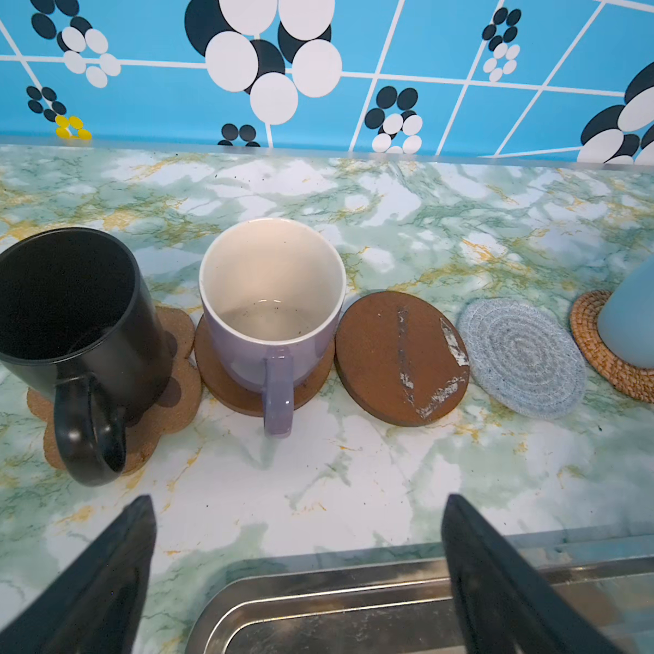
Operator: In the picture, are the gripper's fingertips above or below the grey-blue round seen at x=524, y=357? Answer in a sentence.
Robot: In the picture, the gripper's fingertips are below the grey-blue round seen at x=524, y=357.
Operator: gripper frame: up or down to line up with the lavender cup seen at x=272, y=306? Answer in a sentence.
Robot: To aim directly at the lavender cup seen at x=272, y=306, the end effector must shift, in its own frame, down.
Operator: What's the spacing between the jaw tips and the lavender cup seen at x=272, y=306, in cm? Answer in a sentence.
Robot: Measured from the fingertips, the lavender cup seen at x=272, y=306 is 20.8 centimetres away.
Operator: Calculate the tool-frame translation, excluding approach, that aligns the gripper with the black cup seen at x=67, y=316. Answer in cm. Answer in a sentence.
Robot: To line the gripper up with the black cup seen at x=67, y=316 in its own frame, it should move 15.1 centimetres left and 3.0 centimetres down.
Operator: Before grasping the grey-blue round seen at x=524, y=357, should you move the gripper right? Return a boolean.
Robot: true
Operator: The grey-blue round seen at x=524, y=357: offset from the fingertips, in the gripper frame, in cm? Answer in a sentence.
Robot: Using the gripper's own axes, the move from the fingertips to the grey-blue round seen at x=524, y=357 is 19.4 centimetres right, 9.0 centimetres down and 19.4 centimetres forward.
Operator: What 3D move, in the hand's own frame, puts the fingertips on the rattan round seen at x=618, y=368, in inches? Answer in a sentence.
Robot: Using the gripper's own axes, the move from the fingertips to the rattan round seen at x=618, y=368 is 10.9 inches right, 4.0 inches down and 7.6 inches forward.
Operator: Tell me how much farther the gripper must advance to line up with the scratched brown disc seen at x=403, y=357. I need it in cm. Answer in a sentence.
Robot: The along-axis distance from the fingertips to the scratched brown disc seen at x=403, y=357 works out to 18.1 centimetres.
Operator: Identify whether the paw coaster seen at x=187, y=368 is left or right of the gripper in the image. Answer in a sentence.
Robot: In this image, the paw coaster seen at x=187, y=368 sits on the gripper's left.
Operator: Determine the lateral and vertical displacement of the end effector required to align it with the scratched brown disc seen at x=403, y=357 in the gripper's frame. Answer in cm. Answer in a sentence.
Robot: The in-plane displacement from the gripper axis to the scratched brown disc seen at x=403, y=357 amounts to 8.7 centimetres right and 8.0 centimetres down.
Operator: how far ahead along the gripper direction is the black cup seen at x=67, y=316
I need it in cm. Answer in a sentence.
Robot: The along-axis distance from the fingertips to the black cup seen at x=67, y=316 works out to 15.6 centimetres.
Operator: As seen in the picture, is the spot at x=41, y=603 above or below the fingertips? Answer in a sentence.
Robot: The spot at x=41, y=603 appears below the fingertips in the picture.
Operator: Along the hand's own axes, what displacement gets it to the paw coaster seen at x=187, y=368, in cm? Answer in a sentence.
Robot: Measured from the fingertips in the gripper's frame, the paw coaster seen at x=187, y=368 lies 8.0 centimetres left, 7.7 centimetres down and 16.6 centimetres forward.
